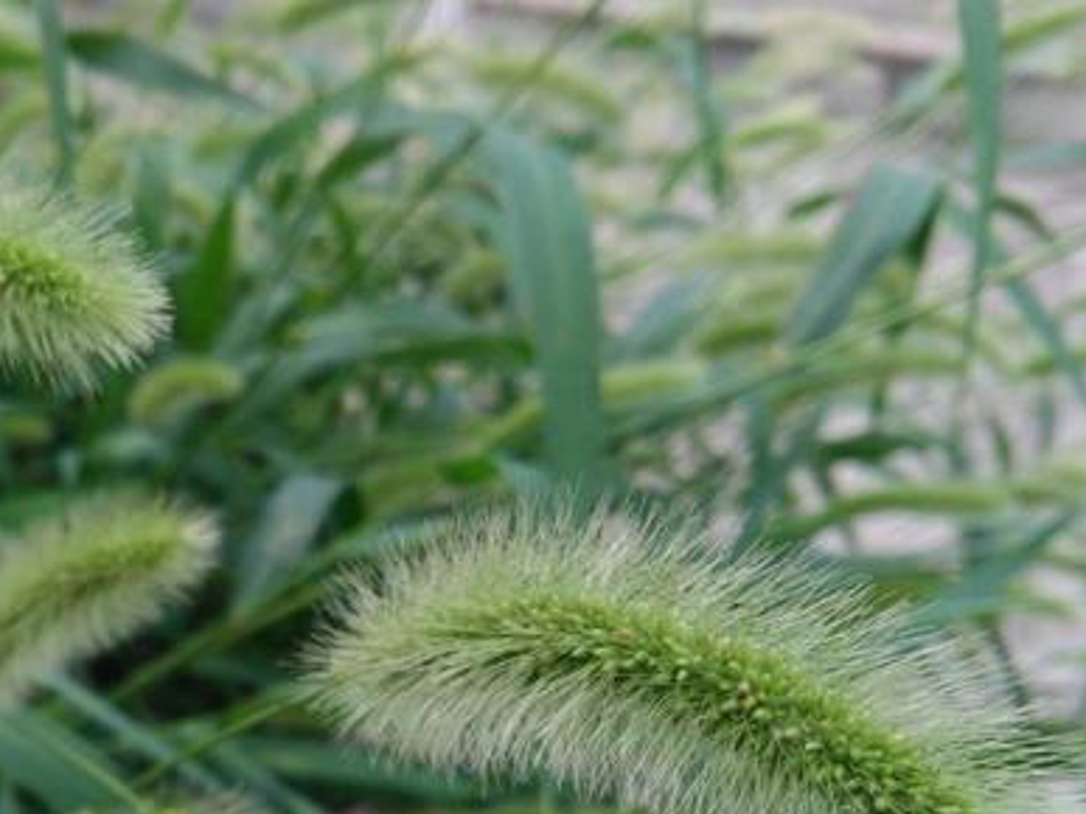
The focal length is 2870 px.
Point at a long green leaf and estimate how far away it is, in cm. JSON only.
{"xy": [557, 301], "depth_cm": 41.0}
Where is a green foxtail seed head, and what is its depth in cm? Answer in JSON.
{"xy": [742, 734], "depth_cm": 26.6}
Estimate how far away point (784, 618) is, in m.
0.271
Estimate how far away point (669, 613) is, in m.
0.272
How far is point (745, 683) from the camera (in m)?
0.266
